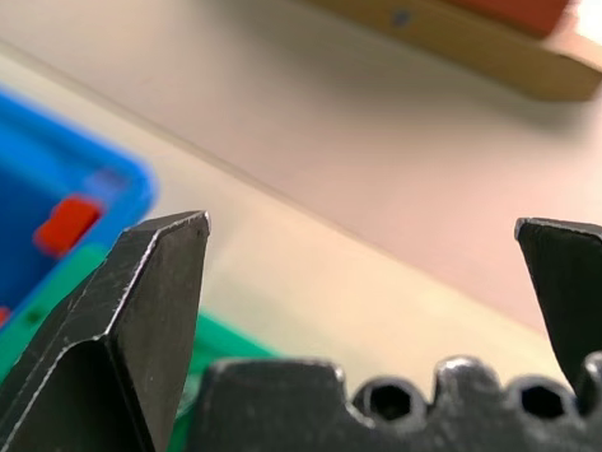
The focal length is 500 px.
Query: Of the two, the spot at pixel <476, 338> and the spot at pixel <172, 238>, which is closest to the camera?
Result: The spot at pixel <172, 238>.
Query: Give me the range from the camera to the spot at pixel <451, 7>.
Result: 33.1 cm.
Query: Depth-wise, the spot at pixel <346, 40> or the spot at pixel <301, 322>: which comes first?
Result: The spot at pixel <301, 322>.
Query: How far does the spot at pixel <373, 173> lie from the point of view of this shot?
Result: 31.2 cm.
